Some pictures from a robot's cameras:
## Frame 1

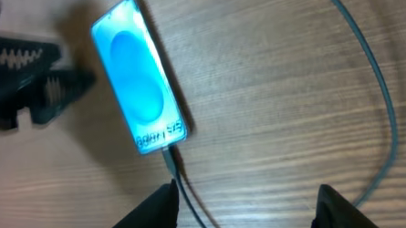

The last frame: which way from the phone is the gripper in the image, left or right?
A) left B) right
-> B
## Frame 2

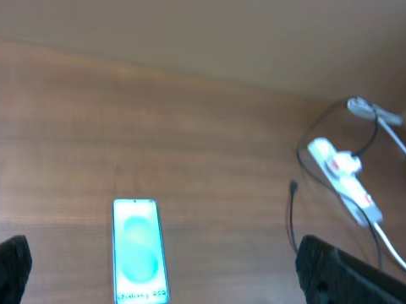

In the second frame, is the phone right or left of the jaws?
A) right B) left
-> B
